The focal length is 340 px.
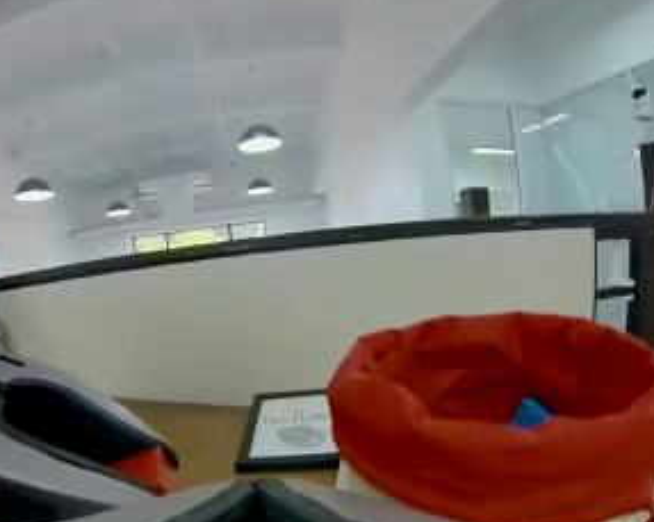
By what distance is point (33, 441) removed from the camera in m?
0.091

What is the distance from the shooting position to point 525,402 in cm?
23.5

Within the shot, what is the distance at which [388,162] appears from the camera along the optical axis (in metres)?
3.906

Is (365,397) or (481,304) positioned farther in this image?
(481,304)

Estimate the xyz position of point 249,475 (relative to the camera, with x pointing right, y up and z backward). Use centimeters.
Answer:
(-8.5, -25.2, -34.8)

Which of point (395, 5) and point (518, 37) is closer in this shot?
point (395, 5)

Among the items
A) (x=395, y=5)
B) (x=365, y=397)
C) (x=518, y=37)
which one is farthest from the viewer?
(x=518, y=37)

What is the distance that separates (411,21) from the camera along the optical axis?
2.482 m

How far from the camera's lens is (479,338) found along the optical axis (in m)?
0.253

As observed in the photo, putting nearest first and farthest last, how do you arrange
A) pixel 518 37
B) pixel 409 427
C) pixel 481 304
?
pixel 409 427
pixel 481 304
pixel 518 37

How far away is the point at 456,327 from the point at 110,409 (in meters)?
0.245

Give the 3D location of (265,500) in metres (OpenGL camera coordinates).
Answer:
(-0.016, -0.070, -0.085)

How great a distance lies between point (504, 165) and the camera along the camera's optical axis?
12.525ft

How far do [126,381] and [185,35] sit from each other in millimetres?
3953

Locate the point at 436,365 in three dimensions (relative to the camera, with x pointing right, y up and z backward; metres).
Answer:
(0.086, -0.079, -0.257)

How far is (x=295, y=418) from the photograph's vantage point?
471 mm

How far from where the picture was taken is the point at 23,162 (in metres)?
4.084

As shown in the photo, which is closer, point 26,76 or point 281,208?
point 26,76

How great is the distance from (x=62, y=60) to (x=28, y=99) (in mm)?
828

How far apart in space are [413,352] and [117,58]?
4468mm

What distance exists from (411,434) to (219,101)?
5115 mm

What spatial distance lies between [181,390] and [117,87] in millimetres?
4488

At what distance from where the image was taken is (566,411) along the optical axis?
204mm
